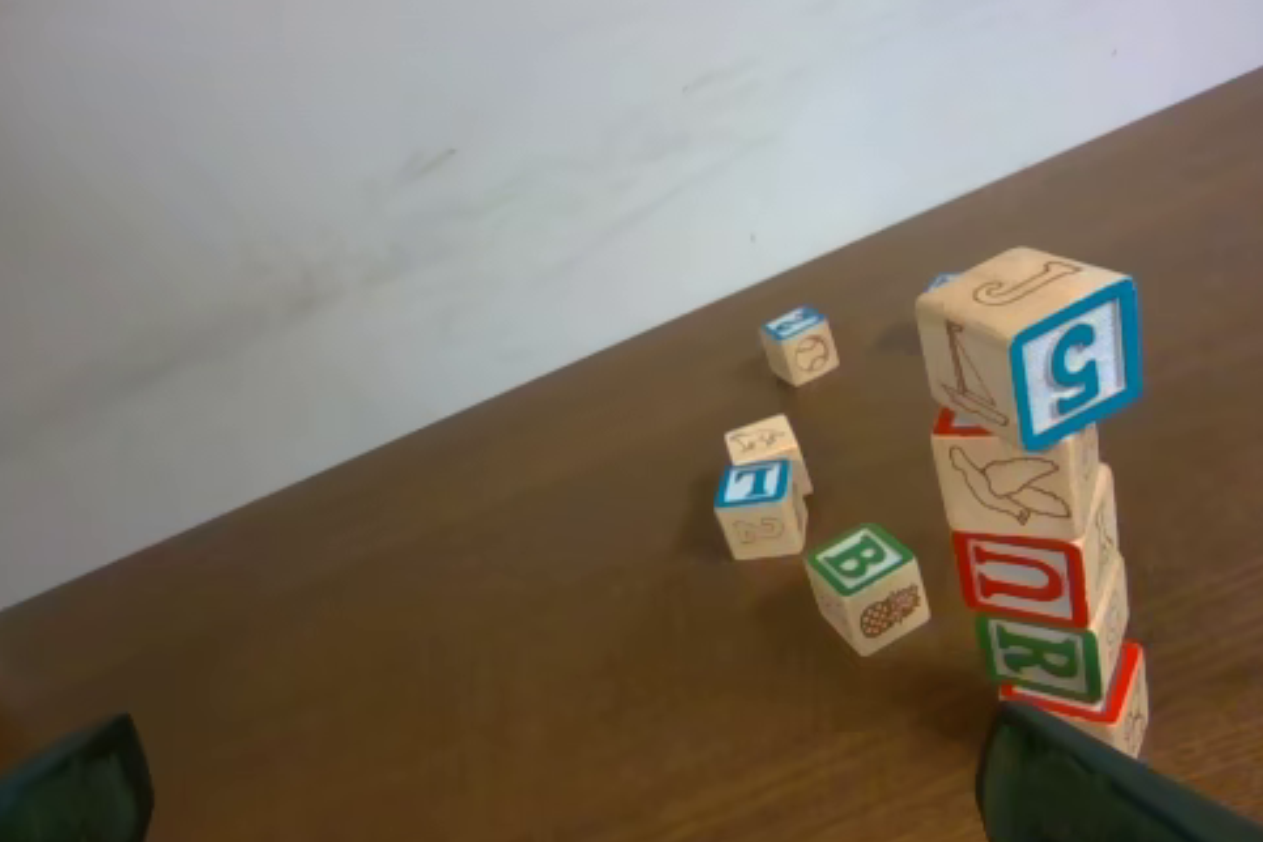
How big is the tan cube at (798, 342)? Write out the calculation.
Physical size ≈ 4.0 cm
Endpoints: (785, 314), (814, 378)
Size in pixels = sqrt((814 - 785)^2 + (378 - 314)^2) = 70 px
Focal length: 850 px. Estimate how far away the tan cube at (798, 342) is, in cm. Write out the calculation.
Depth = focal length * physical size / size in pixels = 850 * 4.0 / 70 = 48.6 cm
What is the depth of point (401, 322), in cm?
61.0
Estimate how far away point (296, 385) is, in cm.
62.4
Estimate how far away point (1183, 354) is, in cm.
37.7
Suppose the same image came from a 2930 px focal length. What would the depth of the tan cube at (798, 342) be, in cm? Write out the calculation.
Depth = focal length * physical size / size in pixels = 2930 * 4.0 / 70 = 167.4 cm
